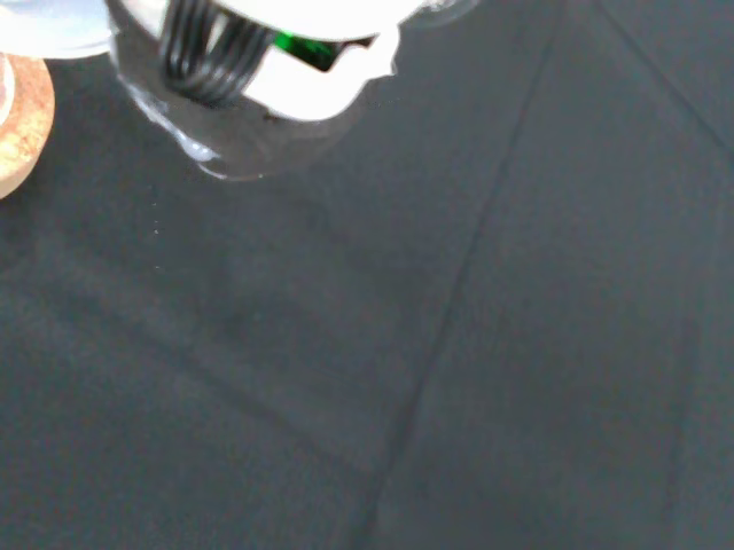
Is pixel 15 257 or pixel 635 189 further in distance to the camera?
pixel 635 189

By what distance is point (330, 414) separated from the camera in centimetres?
33.9

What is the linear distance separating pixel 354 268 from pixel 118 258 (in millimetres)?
120

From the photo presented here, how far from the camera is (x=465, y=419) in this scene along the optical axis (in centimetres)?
38.6

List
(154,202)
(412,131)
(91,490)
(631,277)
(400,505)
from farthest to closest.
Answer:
(631,277) → (412,131) → (400,505) → (154,202) → (91,490)

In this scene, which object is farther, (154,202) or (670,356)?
(670,356)

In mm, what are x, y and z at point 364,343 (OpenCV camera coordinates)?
(-3, 35, 359)

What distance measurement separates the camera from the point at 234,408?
0.313 meters

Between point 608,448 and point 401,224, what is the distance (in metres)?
0.200

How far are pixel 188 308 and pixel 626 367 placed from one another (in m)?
0.305

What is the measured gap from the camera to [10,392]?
0.265 m

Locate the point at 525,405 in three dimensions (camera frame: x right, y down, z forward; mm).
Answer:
(92, 76, 414)

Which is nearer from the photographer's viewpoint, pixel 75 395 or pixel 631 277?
pixel 75 395

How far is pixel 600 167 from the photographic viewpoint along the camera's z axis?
1.660ft

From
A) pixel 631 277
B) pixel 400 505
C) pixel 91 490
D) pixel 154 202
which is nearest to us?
pixel 91 490

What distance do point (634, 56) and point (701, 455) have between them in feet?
1.018

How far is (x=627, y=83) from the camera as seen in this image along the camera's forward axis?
551 millimetres

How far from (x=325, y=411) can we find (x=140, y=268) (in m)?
0.109

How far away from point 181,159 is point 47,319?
94 mm

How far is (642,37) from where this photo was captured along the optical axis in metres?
0.578

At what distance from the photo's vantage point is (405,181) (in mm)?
399

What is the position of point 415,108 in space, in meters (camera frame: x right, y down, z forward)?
(0.027, -0.100, 0.416)

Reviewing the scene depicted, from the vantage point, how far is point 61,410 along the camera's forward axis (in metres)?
0.273
